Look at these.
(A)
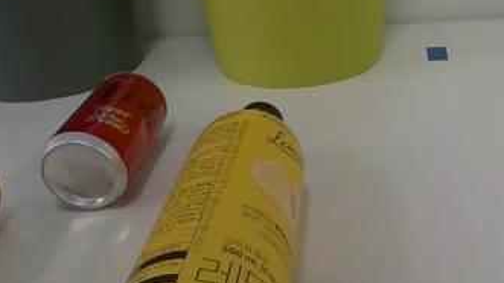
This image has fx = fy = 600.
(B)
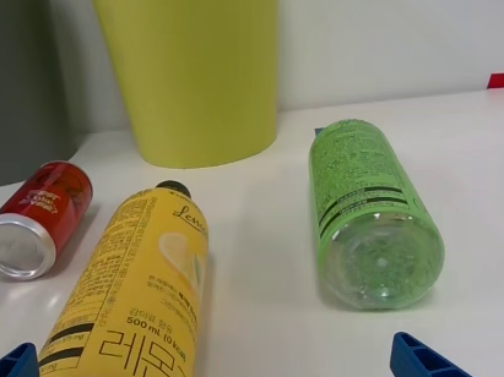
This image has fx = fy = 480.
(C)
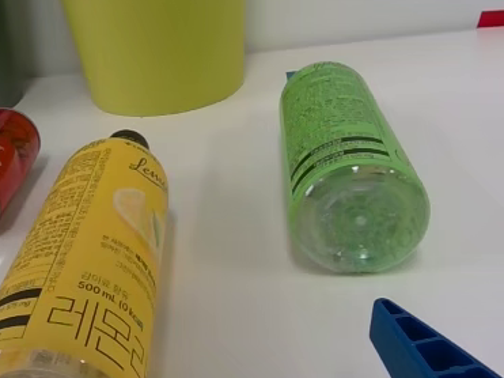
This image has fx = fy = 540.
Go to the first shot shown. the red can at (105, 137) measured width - 5.4 centimetres
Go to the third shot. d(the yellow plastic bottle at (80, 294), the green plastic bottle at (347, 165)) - 13.0 centimetres
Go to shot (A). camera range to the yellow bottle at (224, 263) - 21.5 centimetres
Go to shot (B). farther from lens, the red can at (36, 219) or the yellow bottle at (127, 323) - the red can
